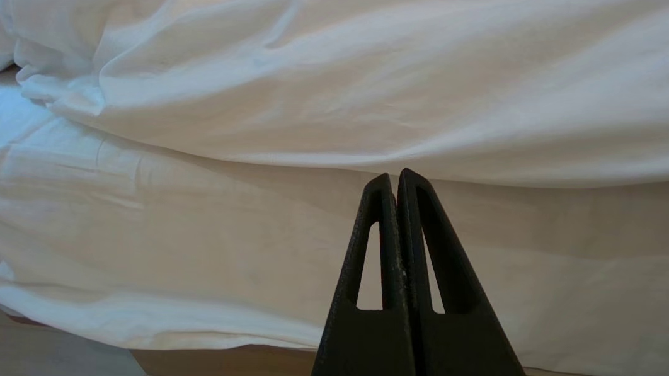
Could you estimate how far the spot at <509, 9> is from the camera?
0.330 meters
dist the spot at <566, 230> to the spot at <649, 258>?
0.077 meters
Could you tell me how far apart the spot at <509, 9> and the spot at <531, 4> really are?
0.019 meters
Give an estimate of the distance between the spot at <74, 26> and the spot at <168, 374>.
0.637 meters
